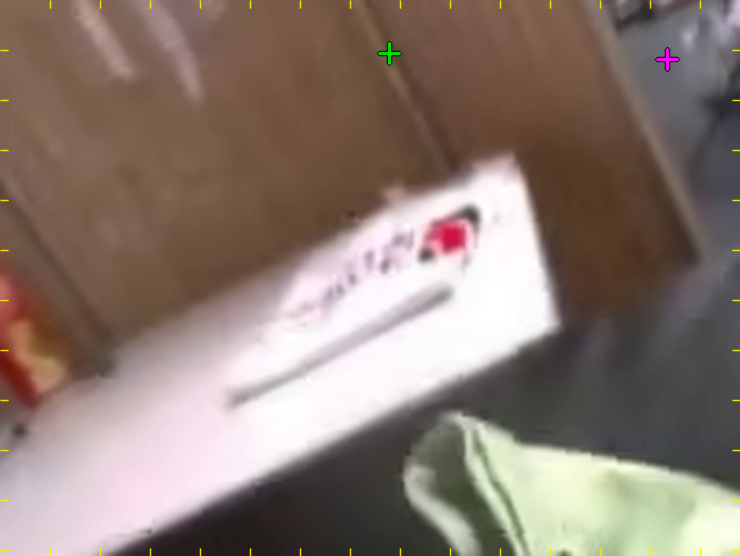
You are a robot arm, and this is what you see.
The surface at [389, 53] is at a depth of 4.5 ft.
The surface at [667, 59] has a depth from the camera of 16.3 ft.
